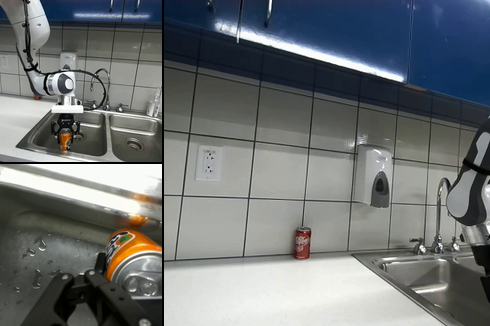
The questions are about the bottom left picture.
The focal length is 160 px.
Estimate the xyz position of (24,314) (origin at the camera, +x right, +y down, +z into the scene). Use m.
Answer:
(-0.098, 0.121, 0.305)

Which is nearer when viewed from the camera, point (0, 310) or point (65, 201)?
point (65, 201)

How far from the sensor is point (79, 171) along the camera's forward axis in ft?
0.528

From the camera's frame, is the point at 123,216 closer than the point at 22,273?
Yes

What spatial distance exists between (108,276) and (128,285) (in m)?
0.017

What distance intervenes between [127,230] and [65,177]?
0.085 m

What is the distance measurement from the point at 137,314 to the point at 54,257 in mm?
237

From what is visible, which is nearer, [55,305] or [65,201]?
[55,305]

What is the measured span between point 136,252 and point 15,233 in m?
0.232

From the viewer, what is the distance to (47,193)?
0.176 m

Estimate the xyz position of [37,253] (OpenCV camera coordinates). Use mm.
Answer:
(-75, 14, 300)

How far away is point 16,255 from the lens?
0.985 feet

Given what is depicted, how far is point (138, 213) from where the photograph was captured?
0.159 meters

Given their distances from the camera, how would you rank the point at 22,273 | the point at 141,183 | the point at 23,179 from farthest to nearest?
the point at 22,273
the point at 23,179
the point at 141,183

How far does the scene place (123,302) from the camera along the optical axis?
8.1cm

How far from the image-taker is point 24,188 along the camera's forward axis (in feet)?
0.588

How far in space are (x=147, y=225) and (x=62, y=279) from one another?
0.113m

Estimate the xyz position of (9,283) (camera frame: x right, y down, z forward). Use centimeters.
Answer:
(-12.1, 6.6, 30.3)

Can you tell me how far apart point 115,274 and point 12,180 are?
0.465 feet

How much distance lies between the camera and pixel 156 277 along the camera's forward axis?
12.2 centimetres

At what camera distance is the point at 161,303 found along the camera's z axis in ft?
0.279

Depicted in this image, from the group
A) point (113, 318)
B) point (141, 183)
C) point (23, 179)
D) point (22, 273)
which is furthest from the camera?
point (22, 273)

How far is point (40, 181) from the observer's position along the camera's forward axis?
17.3cm
